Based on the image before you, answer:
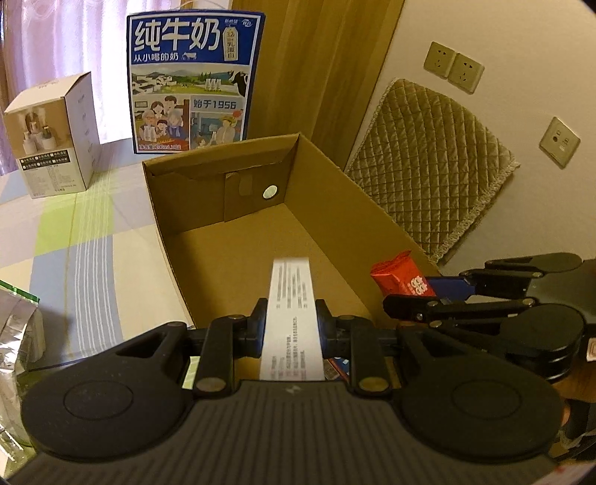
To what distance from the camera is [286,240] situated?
40.6cm

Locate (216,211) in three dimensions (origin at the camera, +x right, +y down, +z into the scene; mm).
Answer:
(-109, -37, 380)

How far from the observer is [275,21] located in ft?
1.57

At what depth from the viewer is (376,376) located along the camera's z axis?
0.208 ft

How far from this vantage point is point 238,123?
0.47m

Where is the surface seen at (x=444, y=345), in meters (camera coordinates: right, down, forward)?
(0.049, 0.035, 0.077)

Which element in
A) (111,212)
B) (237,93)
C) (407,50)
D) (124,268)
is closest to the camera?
(124,268)

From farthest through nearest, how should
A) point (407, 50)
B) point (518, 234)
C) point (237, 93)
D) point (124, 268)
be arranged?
point (407, 50) → point (518, 234) → point (237, 93) → point (124, 268)

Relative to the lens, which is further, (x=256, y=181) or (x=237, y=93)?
(x=237, y=93)

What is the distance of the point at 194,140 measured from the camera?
1.567 ft

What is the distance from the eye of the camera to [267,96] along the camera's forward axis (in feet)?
2.06

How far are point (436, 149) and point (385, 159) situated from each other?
16.7cm

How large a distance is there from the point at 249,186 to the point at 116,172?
0.27 meters

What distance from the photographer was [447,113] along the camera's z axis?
56.6 cm

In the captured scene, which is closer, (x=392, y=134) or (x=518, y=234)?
(x=518, y=234)

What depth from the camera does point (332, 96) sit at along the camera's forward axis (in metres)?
0.73

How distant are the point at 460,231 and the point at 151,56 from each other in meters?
0.74

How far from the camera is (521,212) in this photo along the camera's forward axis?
20.17 inches

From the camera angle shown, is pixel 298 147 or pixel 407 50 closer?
pixel 298 147

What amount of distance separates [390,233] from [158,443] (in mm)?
281

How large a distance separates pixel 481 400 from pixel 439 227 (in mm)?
688

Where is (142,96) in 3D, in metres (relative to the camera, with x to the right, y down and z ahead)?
(-0.264, -0.247, 0.390)

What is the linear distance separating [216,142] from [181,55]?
18.1 cm
